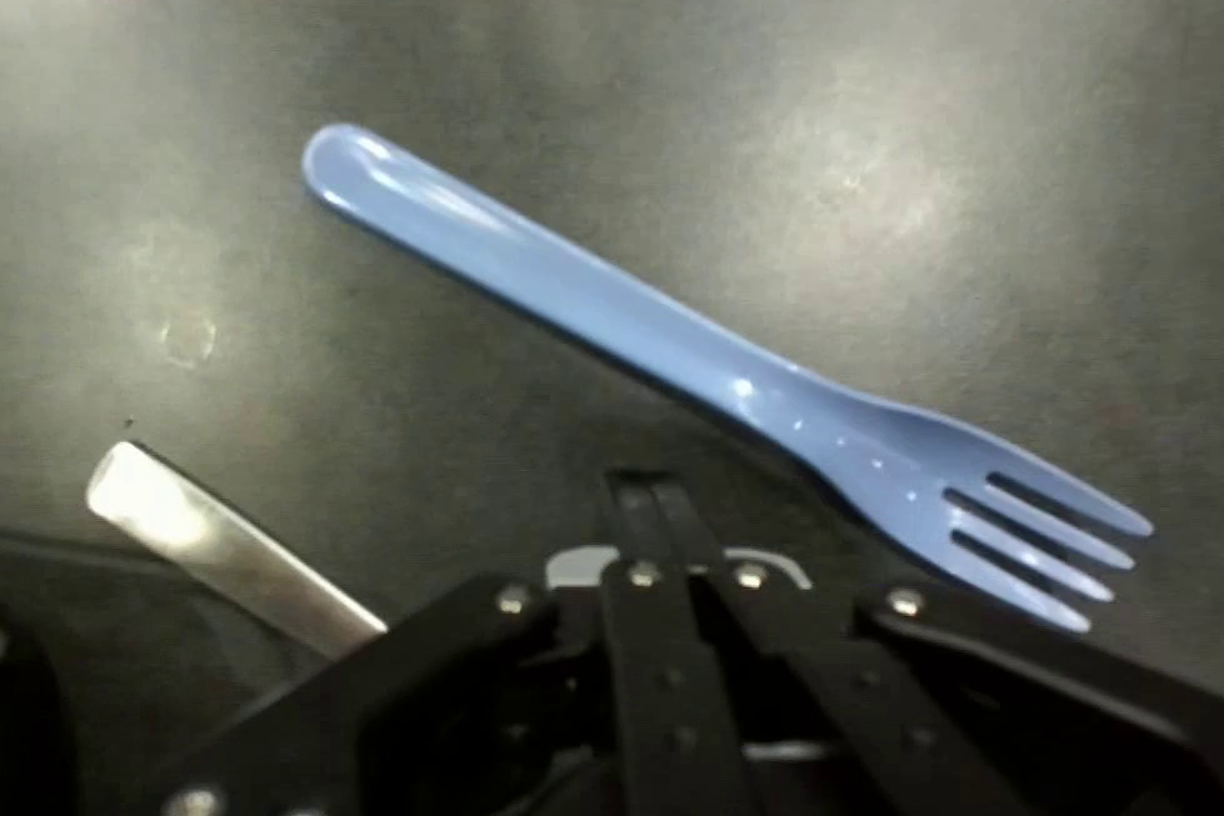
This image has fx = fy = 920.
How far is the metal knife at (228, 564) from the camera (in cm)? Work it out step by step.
Real size ≈ 1.8 cm
Endpoints: (212, 589), (255, 525)
Apparent size = √((255 − 212)² + (589 − 525)²) = 77 px
Depth = focal length × real size ÷ apparent size = 920 × 1.8 ÷ 77 = 21.5 cm
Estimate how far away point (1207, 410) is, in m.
0.18
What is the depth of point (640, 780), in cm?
8.0
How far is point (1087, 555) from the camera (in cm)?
18.1
